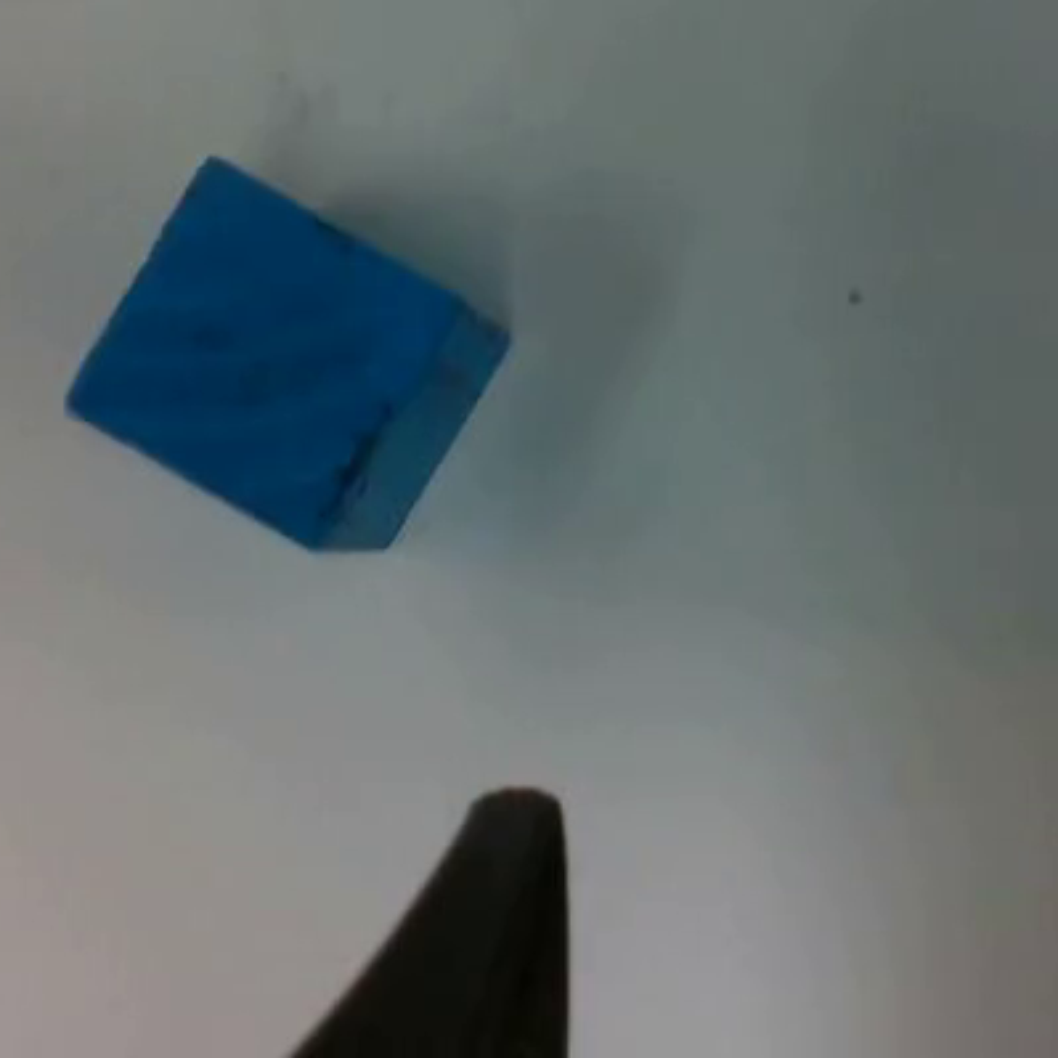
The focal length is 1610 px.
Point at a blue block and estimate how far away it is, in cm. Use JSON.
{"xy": [279, 391], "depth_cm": 26.1}
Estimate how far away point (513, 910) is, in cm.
9.5
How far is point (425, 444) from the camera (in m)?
0.288
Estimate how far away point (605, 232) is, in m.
0.309
